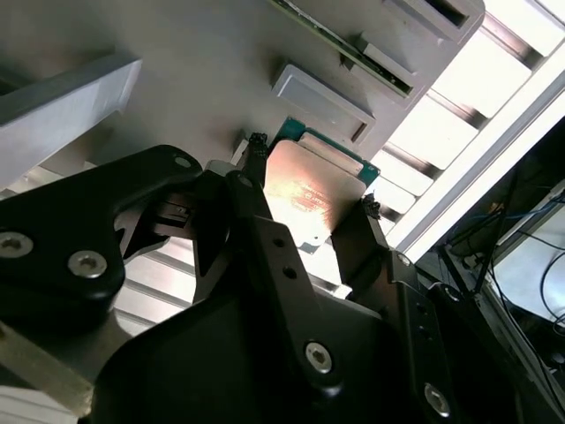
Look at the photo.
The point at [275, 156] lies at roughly 13.6 cm from the camera.
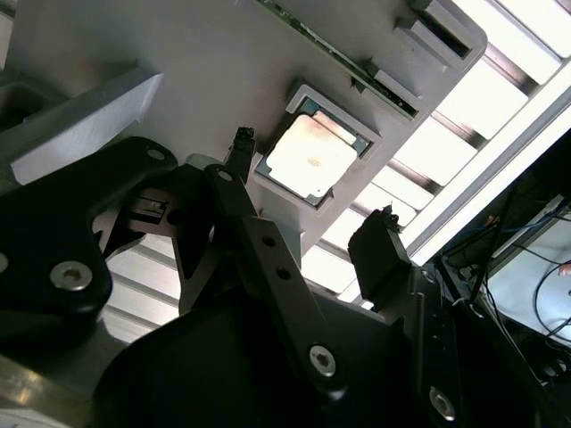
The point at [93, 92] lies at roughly 14.7 cm from the camera.
